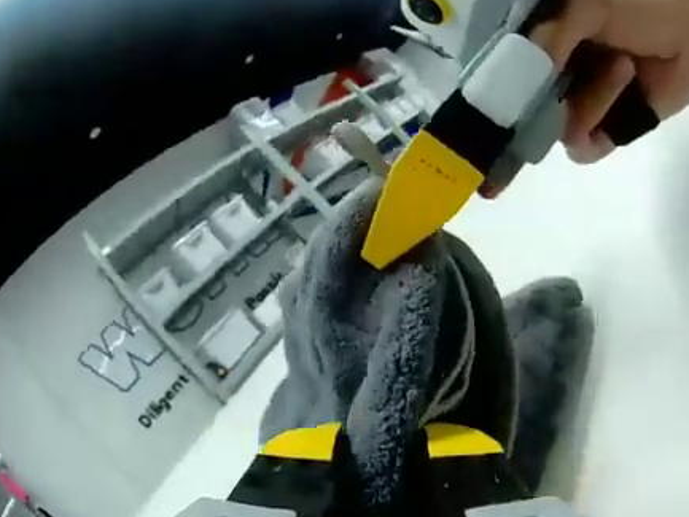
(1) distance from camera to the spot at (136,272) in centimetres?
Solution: About 226.1 centimetres
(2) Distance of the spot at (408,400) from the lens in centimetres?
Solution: About 9.3 centimetres
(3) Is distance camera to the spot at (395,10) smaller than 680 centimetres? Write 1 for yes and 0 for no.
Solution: 1
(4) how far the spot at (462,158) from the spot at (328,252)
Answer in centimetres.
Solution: About 5.8 centimetres
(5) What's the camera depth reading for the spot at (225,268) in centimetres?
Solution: About 270.2 centimetres
